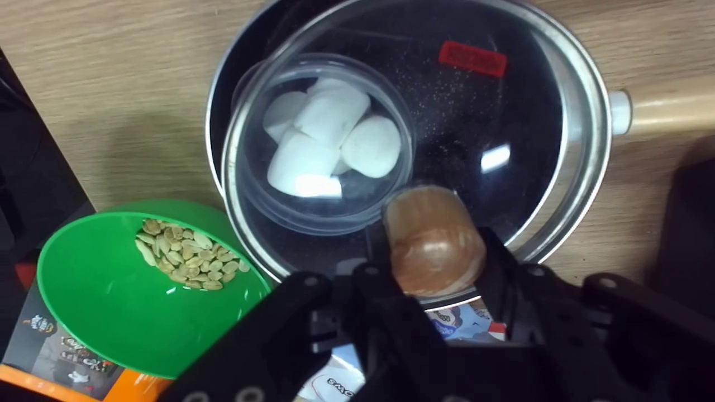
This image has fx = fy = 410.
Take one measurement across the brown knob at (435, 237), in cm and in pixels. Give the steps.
Actual span ≈ 4.5 cm
Edges: (427, 185), (444, 295)
Apparent span = sqrt((444 - 427)^2 + (295 - 185)^2) = 111 px
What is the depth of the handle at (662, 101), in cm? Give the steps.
Actual span ≈ 2.3 cm
Edges: (661, 84), (666, 132)
Apparent span = sqrt((666 - 661)^2 + (132 - 84)^2) = 48 px
Depth = focal length * actual span / apparent span = 410 * 2.3 / 48 = 19.6 cm
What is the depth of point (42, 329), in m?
0.609
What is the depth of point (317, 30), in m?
0.159
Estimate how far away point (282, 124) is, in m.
0.195
